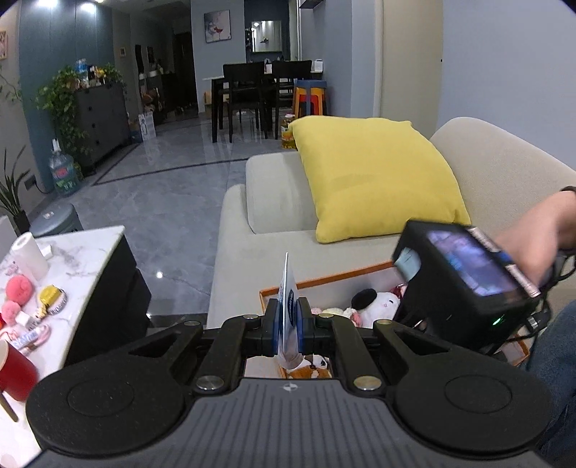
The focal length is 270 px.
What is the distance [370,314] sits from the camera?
294mm

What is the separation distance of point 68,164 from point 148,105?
216.9 cm

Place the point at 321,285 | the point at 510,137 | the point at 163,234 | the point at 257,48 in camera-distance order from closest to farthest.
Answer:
the point at 321,285, the point at 510,137, the point at 163,234, the point at 257,48

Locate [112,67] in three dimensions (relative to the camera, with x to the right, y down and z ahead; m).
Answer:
(-2.228, -2.126, 2.240)

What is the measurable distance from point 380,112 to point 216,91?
158.2cm

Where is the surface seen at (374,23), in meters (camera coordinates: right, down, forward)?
(0.571, -1.484, 1.335)

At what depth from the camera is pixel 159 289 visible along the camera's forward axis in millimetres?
992

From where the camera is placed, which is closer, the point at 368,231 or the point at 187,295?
the point at 368,231

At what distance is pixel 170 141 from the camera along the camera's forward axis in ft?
9.019

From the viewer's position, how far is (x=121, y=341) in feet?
1.784

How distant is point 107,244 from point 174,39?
466.5 cm

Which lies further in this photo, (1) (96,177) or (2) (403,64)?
(1) (96,177)

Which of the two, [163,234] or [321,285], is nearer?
[321,285]

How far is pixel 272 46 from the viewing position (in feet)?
10.947

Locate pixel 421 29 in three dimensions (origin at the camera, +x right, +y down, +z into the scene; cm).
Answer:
(93.4, -150.8, 130.9)

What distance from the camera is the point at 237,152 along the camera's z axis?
2259 mm

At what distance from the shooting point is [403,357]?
0.217 ft

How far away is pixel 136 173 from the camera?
2.047 meters

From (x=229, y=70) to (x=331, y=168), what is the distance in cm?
225.1

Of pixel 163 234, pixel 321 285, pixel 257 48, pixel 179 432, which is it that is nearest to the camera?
pixel 179 432

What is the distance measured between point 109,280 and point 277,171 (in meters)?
0.493

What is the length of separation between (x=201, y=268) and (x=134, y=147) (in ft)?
8.466

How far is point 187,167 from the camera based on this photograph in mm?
2034
